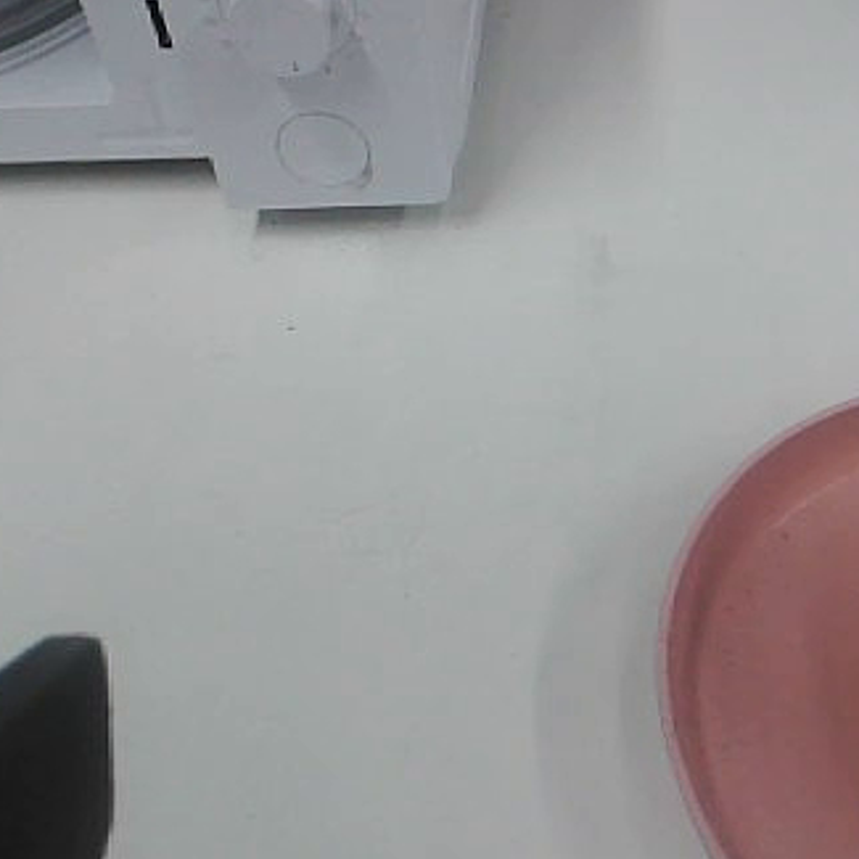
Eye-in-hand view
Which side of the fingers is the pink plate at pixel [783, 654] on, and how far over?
Right by 8.4 centimetres

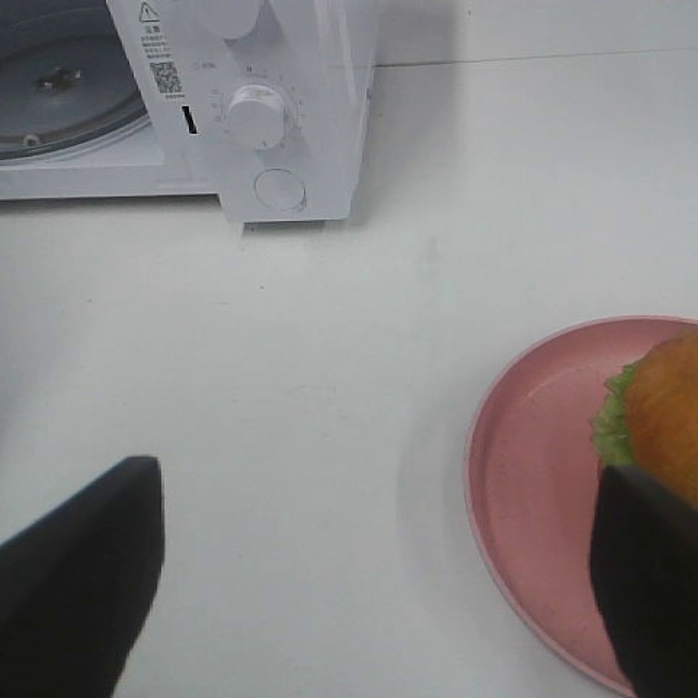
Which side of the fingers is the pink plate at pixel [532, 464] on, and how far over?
Right by 8.5 centimetres

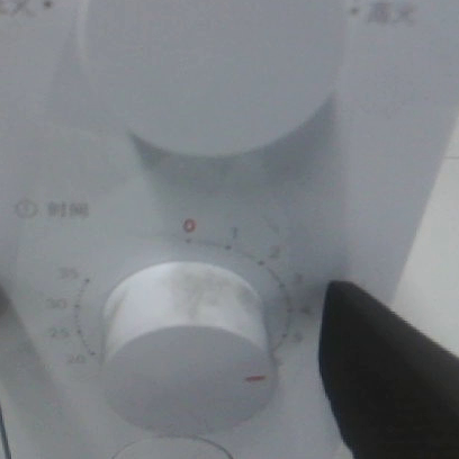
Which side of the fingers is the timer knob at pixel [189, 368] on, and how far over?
Right by 0.5 centimetres

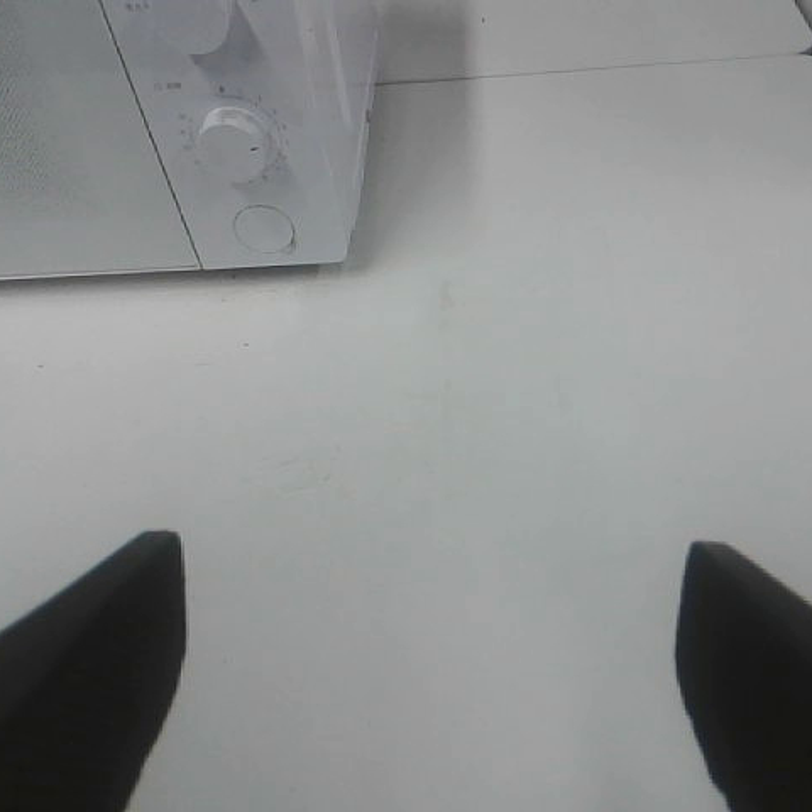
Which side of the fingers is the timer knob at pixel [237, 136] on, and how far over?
Left by 9.5 centimetres

